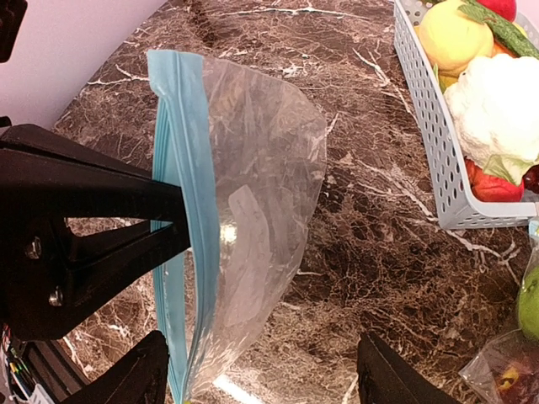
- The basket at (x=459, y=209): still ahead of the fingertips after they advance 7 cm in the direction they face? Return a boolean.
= true
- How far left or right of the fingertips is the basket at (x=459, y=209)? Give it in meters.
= 0.150 right
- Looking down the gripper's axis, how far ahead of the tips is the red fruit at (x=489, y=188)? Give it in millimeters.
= 107
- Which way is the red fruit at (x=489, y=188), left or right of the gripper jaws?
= right
